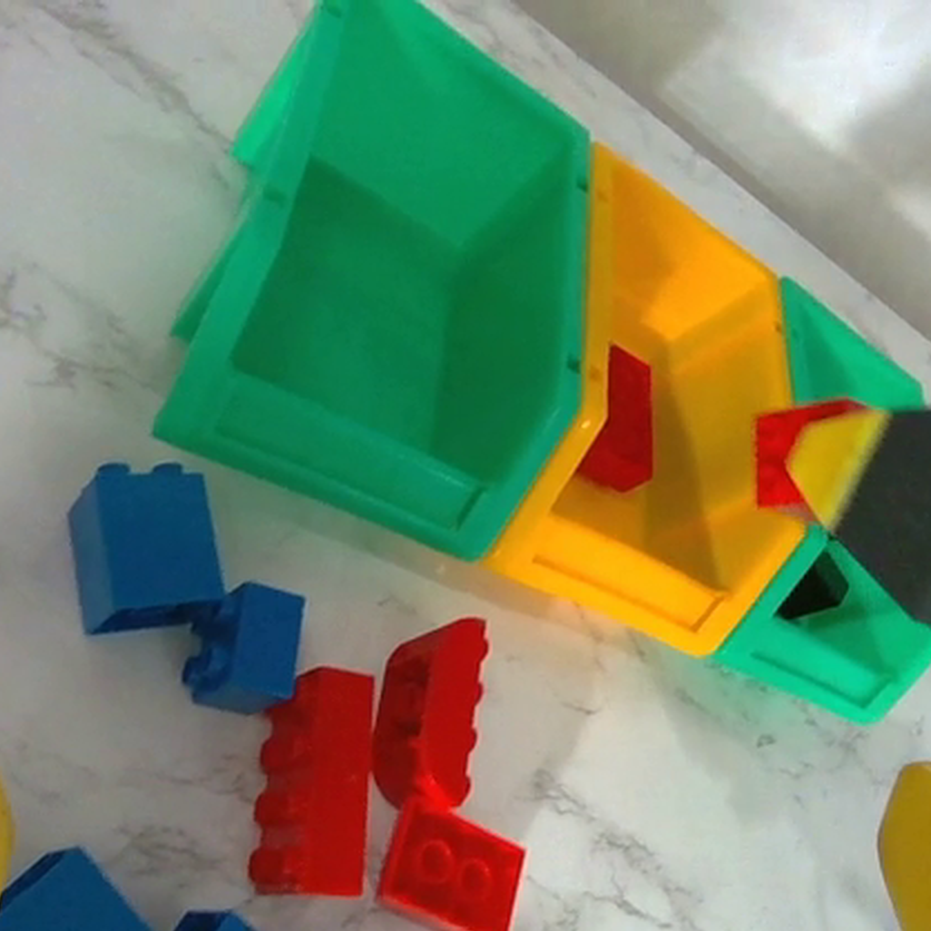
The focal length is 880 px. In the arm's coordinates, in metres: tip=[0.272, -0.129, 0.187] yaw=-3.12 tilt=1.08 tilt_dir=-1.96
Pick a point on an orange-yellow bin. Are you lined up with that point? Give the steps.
Orange-yellow bin: at (713, 312)
Spot straight below the gripper: (74, 864)
Error right in the picture ~ 0.247 m
Error up in the picture ~ 0.261 m
Picture right, in the arm's axes = (cos(yaw), sin(yaw)) = (cos(-3.12), sin(-3.12)) = (-1.000, -0.022)
Picture up, in the arm's axes = (-sin(yaw), cos(yaw)) = (0.022, -1.000)
Move = error right * picture right + error up * picture up = 0.247 * (-1.000, -0.022) + 0.261 * (0.022, -1.000) = (-0.241, -0.266) m
Goal = tip + move = (0.272, -0.129) + (-0.241, -0.266) = (0.031, -0.395) m
Length of the move = sqrt((-0.241)**2 + (-0.266)**2) = 0.359 m
Lined up (within 0.02 m)? 0.359 >= 0.02, so no
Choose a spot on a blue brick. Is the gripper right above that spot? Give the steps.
Blue brick: at (143, 540)
Spot straight below the gripper: (74, 864)
Error right in the picture ~ 0.004 m
Error up in the picture ~ 0.084 m
Picture right, in the arm's axes = (cos(yaw), sin(yaw)) = (cos(-3.12), sin(-3.12)) = (-1.000, -0.022)
Picture up, in the arm's axes = (-sin(yaw), cos(yaw)) = (0.022, -1.000)
Move = error right * picture right + error up * picture up = 0.004 * (-1.000, -0.022) + 0.084 * (0.022, -1.000) = (-0.002, -0.084) m
Goal = tip + move = (0.272, -0.129) + (-0.002, -0.084) = (0.270, -0.213) m
Length of the move = sqrt((-0.002)**2 + (-0.084)**2) = 0.084 m
Lined up (within 0.02 m)? 0.084 >= 0.02, so no
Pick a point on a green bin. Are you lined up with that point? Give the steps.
Green bin: at (381, 328)
Spot straight below the gripper: (74, 864)
Error right in the picture ~ 0.092 m
Error up in the picture ~ 0.212 m
Picture right, in the arm's axes = (cos(yaw), sin(yaw)) = (cos(-3.12), sin(-3.12)) = (-1.000, -0.022)
Picture up, in the arm's axes = (-sin(yaw), cos(yaw)) = (0.022, -1.000)
Move = error right * picture right + error up * picture up = 0.092 * (-1.000, -0.022) + 0.212 * (0.022, -1.000) = (-0.087, -0.214) m
Goal = tip + move = (0.272, -0.129) + (-0.087, -0.214) = (0.185, -0.343) m
Length of the move = sqrt((-0.087)**2 + (-0.214)**2) = 0.231 m
Lined up (within 0.02 m)? 0.231 >= 0.02, so no
